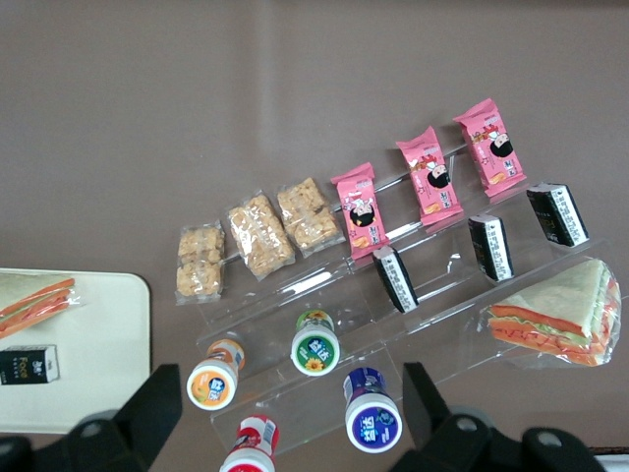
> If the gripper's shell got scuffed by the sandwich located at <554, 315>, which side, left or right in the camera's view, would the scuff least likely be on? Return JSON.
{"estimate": "left"}
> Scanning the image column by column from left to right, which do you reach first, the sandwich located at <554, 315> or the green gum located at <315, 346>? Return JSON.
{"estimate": "the green gum"}
